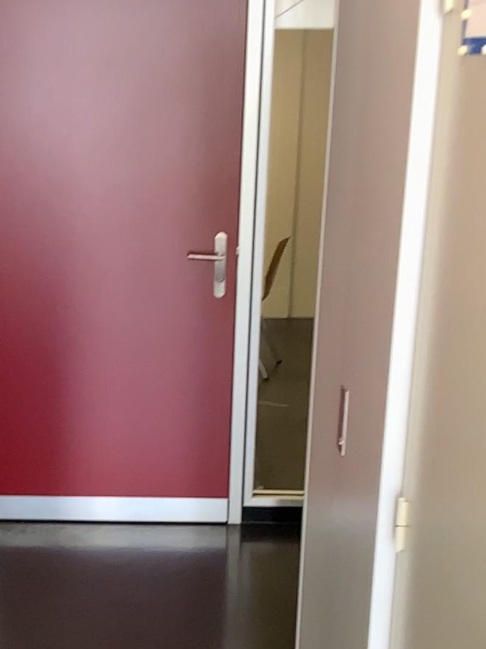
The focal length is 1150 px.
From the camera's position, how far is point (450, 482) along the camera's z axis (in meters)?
1.61

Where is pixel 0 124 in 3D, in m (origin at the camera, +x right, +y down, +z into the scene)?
(-0.86, -0.70, 4.11)

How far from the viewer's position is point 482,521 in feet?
4.76

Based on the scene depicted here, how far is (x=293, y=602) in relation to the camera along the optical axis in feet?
10.3

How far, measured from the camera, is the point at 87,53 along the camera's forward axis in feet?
13.4

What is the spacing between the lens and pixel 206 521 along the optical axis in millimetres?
4397

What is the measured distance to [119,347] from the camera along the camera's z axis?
14.1 feet

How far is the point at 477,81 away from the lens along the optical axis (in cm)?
152

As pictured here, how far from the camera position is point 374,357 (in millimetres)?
2325

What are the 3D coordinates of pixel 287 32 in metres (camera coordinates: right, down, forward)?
(0.15, -1.02, 4.23)

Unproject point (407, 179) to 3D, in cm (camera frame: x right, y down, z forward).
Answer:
(24, -21, 178)

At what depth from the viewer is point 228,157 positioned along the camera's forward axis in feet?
13.8
